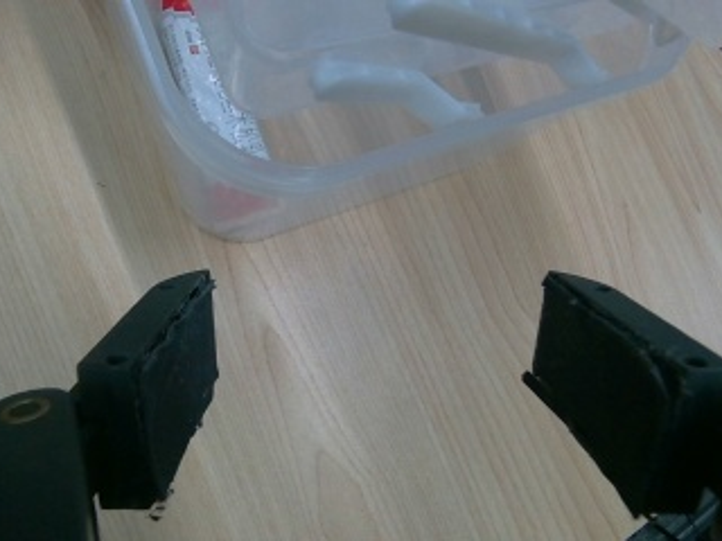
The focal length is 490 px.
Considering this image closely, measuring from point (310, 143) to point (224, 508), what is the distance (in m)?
0.164

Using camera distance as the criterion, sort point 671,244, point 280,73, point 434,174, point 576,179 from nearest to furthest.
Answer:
1. point 280,73
2. point 434,174
3. point 576,179
4. point 671,244

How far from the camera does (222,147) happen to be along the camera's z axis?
115 mm

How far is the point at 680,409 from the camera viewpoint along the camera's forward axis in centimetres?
6.9

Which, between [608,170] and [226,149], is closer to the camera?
[226,149]

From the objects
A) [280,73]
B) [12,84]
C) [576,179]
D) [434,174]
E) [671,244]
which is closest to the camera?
[12,84]

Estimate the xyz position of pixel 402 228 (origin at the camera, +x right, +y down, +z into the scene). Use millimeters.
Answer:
(20, -21, 246)

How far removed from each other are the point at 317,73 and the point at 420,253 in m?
0.101

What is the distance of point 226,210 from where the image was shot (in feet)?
0.654

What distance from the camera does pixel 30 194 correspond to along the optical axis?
0.600ft

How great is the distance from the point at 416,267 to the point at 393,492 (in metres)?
0.106

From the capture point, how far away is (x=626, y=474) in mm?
78

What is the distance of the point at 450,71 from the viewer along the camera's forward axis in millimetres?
267

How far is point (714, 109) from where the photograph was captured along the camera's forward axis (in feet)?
1.142

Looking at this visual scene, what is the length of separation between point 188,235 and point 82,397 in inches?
5.83

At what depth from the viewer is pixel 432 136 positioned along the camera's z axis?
142 mm

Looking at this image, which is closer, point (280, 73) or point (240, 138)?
point (240, 138)

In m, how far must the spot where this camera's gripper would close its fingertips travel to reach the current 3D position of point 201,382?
0.041

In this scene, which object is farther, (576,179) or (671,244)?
(671,244)

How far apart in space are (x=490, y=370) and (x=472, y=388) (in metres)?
0.014

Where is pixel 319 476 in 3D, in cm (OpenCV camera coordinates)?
(-1.8, 9.0, 21.1)

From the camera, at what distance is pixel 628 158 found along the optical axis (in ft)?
1.023

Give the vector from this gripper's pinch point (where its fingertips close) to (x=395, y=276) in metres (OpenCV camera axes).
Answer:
(0.014, -0.006, 0.128)

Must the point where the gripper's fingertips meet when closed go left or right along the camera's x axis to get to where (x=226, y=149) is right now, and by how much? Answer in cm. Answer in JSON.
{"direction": "left", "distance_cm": 3.4}

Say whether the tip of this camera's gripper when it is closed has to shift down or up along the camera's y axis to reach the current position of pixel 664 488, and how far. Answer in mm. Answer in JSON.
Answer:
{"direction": "down", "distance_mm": 23}

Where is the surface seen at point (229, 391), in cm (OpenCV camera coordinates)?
(-5.6, 5.1, 20.2)

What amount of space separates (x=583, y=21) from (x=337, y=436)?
27.9 centimetres
